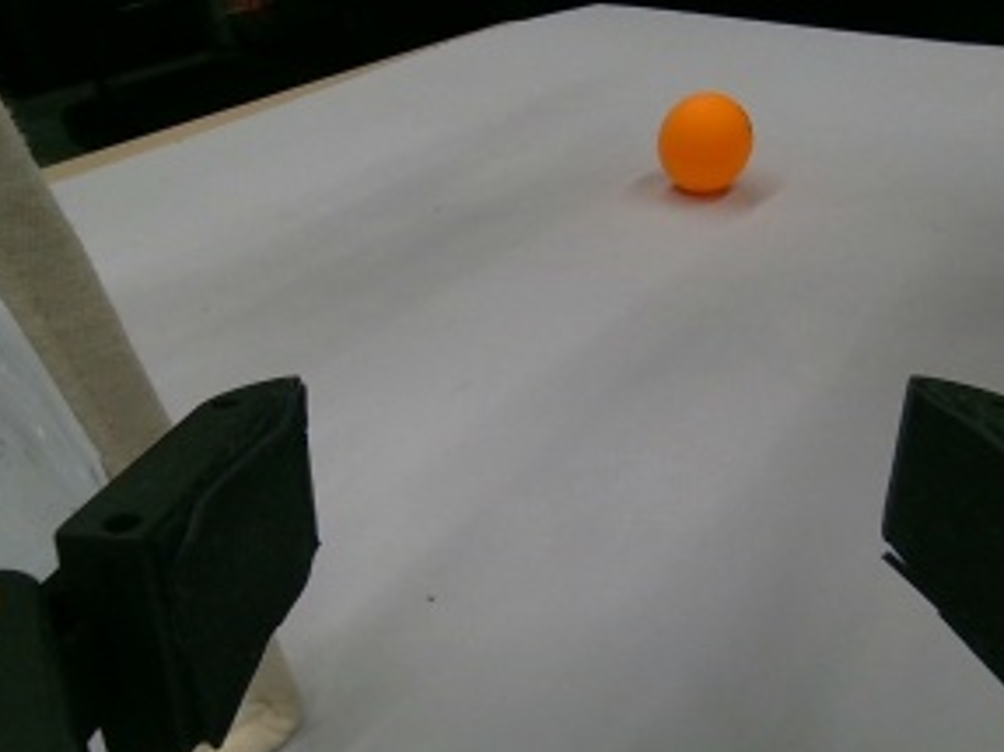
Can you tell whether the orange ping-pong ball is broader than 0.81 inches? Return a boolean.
True

